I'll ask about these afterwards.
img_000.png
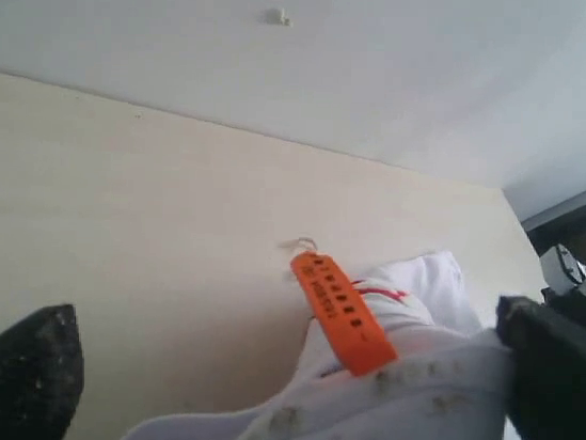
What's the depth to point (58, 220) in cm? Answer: 31.5
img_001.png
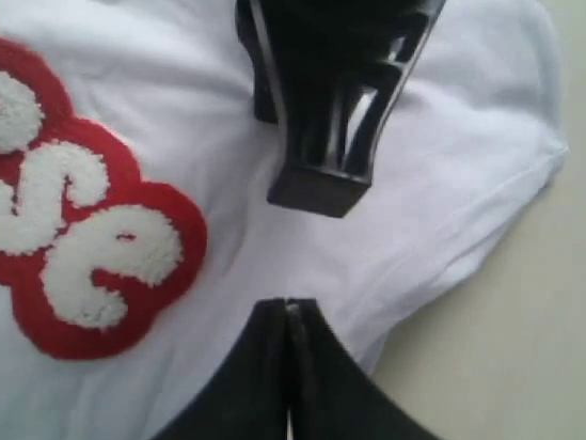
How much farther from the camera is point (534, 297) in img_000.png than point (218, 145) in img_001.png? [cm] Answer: 71.0
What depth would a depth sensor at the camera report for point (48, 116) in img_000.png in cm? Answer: 34.6
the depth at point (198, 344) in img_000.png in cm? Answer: 34.9
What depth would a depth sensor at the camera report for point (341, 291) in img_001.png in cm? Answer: 21.0
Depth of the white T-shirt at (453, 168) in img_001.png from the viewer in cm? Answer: 23.2
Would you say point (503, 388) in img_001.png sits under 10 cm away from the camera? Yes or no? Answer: No.
